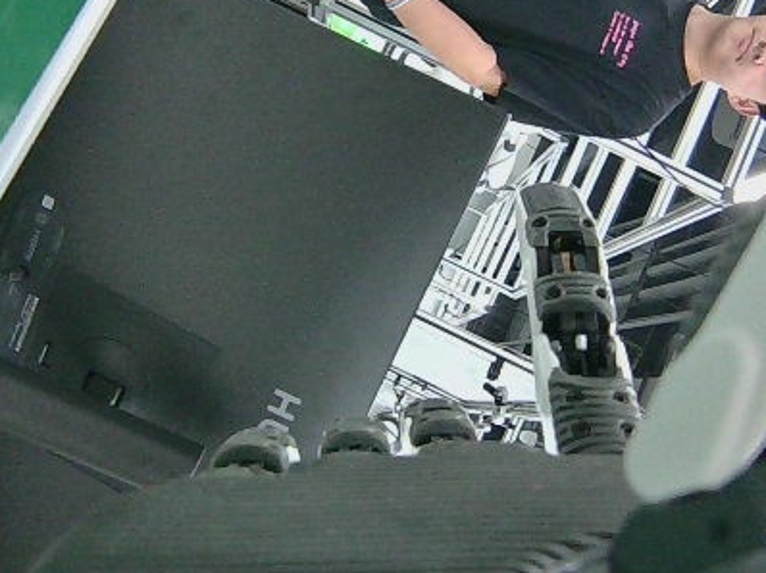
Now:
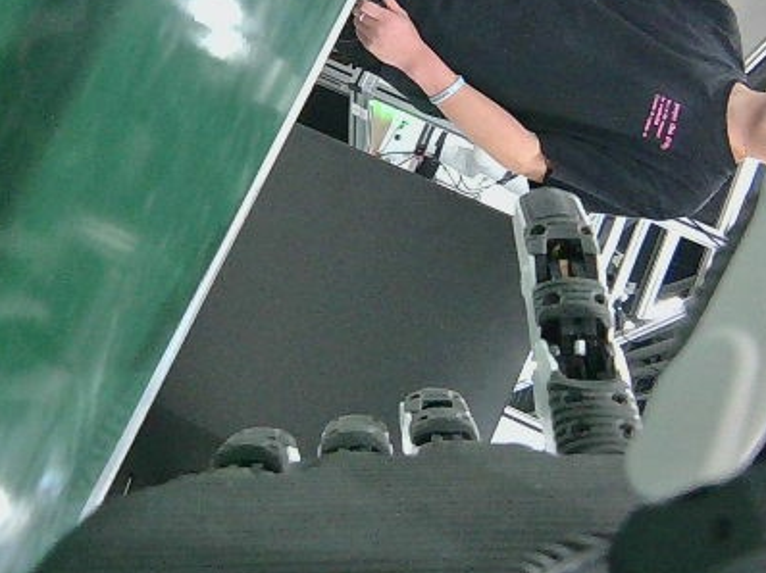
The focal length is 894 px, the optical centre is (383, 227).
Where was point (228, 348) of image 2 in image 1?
[152, 215]
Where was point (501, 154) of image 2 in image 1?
[456, 65]
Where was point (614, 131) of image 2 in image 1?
[572, 47]
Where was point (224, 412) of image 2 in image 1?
[147, 280]
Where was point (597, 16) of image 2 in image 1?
out of view
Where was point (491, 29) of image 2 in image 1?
out of view
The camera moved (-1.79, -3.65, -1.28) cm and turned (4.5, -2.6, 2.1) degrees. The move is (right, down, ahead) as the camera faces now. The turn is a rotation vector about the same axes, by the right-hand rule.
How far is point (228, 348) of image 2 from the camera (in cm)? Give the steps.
Match in image 1: (152, 215)
Lens distortion: small
Corrected for the turn = (152, 215) rotated by (-4.5, 2.6, -2.1) degrees = (195, 293)
Shift in y = 293 - 348 = -55 px
Pixels from centre = 293 - 227 = 66 px
Depth = (focal length · move down - pixels from centre · move ahead) / shift = (894 · (-3.65) - 66 · (-1.28)) / (-55) = (-3263.1 - (-84.48)) / (-55) = -3178.62 / (-55) = 57.8 cm
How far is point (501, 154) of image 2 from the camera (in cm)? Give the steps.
Match in image 1: (456, 65)
Lens distortion: small
Corrected for the turn = (456, 65) rotated by (-4.5, 2.6, -2.1) degrees = (491, 133)
Shift in y = 133 - 154 = -21 px
Pixels from centre = 133 - 227 = -94 px
Depth = (focal length · move down - pixels from centre · move ahead) / shift = (894 · (-3.65) - (-94) · (-1.28)) / (-21) = (-3263.1 - 120.32) / (-21) = -3383.42 / (-21) = 161.1 cm
